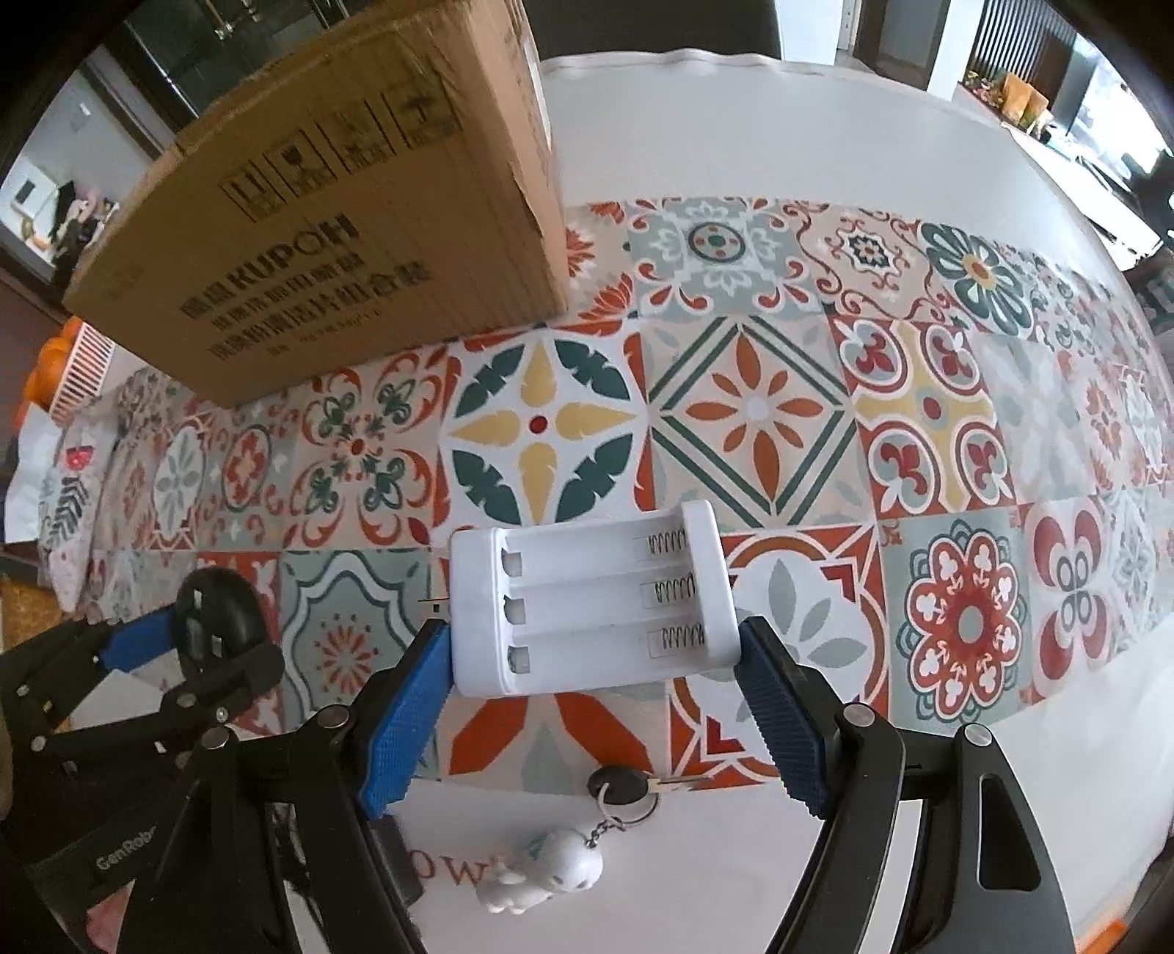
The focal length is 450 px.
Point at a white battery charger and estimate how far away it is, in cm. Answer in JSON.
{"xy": [588, 606], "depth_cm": 11.7}
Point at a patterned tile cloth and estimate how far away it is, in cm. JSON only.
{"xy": [734, 412], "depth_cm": 17.5}
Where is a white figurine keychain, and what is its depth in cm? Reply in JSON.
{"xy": [551, 867], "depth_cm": 11.7}
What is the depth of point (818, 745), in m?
0.065
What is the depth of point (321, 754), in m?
0.060
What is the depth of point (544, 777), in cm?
15.0
